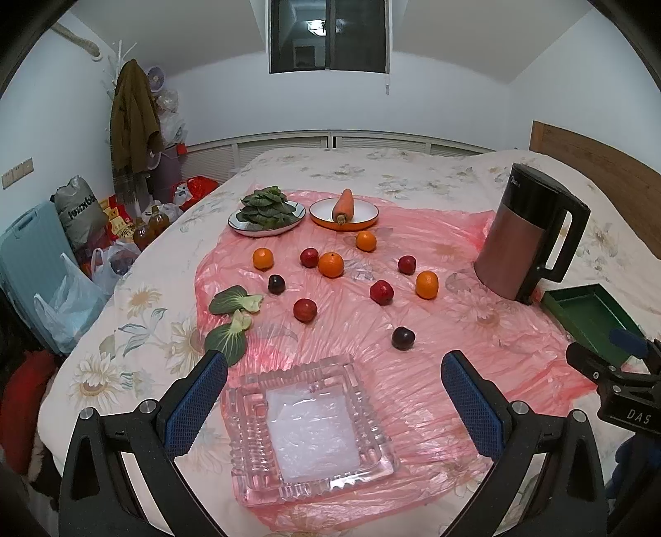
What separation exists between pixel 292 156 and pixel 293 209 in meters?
0.765

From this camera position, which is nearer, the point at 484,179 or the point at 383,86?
the point at 484,179

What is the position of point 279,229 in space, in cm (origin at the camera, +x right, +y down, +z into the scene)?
(-11.2, -10.5, 53.1)

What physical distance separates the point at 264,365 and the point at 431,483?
0.749 feet

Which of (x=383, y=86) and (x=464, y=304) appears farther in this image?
(x=383, y=86)

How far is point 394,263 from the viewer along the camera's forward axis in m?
0.456

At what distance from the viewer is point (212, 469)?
0.180 meters

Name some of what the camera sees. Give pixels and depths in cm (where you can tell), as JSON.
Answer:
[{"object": "pink plastic sheet", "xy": [339, 331], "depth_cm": 32.9}, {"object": "carrot", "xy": [344, 205], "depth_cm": 56.8}, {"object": "green tray", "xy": [591, 318]}, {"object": "square clear glass dish", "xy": [310, 421]}, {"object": "orange-rimmed plate", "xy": [364, 215], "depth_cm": 60.7}, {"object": "tall copper-and-black kettle", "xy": [529, 240], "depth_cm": 33.3}]

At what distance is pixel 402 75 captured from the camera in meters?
1.452

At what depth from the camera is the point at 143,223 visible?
1.165 meters

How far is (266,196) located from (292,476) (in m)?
0.502

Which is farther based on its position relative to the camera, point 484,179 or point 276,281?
point 484,179

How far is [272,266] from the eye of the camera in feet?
1.452

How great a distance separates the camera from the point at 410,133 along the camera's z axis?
1.760m

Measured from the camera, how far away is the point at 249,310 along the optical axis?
349 mm

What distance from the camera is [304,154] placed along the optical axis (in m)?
1.226

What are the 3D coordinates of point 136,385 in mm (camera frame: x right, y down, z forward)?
(-256, 140, 237)

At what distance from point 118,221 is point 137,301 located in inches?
57.58
